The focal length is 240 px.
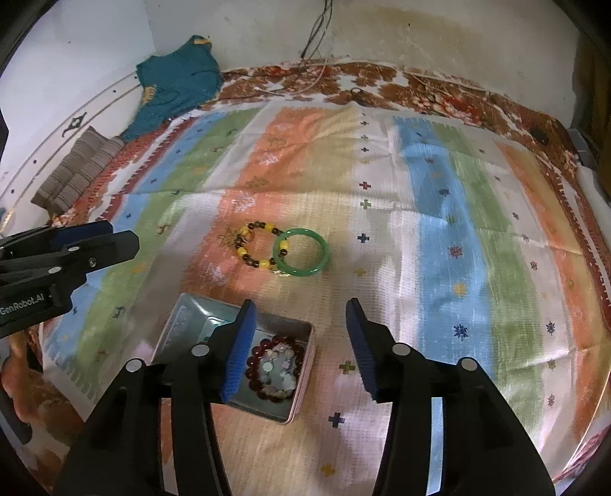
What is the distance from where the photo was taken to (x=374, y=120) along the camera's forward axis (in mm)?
508

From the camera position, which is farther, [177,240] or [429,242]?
[177,240]

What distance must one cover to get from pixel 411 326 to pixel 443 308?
0.171ft

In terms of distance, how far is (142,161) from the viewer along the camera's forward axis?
525mm

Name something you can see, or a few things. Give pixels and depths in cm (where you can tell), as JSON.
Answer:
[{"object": "striped cloth", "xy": [439, 214], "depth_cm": 32.2}, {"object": "green bangle", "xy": [302, 253]}, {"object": "yellow-and-dark bead bracelet", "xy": [254, 244]}, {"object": "metal tin", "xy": [297, 397], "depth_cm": 15.2}]

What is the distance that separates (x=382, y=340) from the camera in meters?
0.084

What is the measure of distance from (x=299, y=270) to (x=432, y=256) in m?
0.182

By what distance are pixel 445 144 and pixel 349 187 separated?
1.037 feet

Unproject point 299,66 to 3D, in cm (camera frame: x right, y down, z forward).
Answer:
(-2.3, -74.8, 74.7)

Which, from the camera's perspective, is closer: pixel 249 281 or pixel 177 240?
pixel 249 281

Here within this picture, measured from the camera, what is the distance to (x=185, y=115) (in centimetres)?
65.3

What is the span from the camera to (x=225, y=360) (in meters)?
0.075

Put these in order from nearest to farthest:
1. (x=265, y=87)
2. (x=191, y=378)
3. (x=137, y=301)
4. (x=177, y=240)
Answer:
(x=191, y=378), (x=137, y=301), (x=177, y=240), (x=265, y=87)

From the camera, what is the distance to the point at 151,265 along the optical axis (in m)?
0.308

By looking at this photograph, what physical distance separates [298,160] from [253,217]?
6.15 inches

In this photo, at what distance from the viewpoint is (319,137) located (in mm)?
473

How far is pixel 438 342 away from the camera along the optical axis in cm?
22.4

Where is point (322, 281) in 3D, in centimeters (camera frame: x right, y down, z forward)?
(2.2, 3.8, 28.7)
